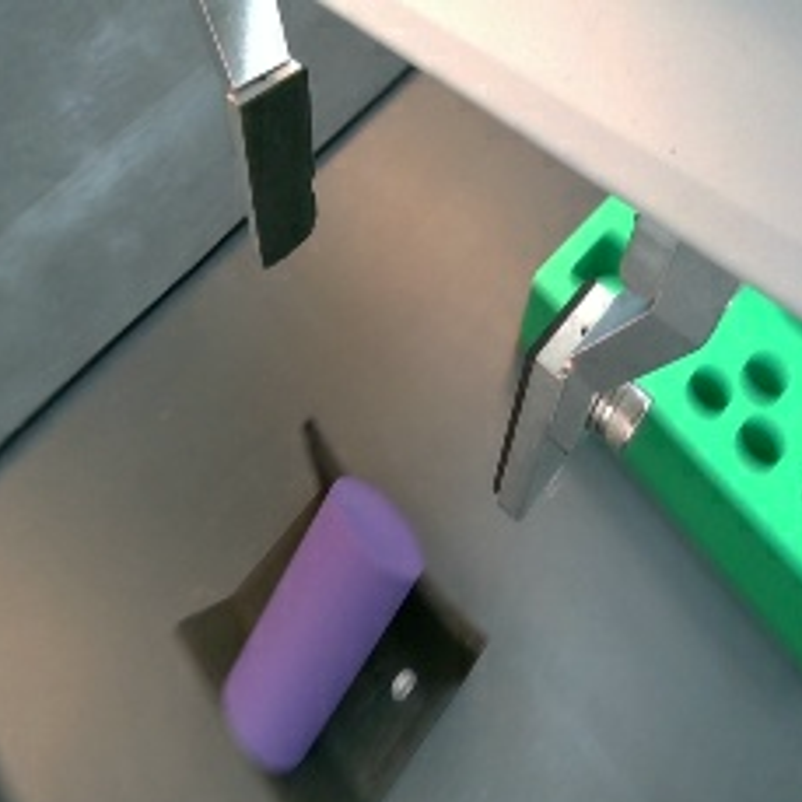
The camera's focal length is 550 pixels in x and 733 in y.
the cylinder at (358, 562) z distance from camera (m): 0.226
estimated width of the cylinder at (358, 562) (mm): 47
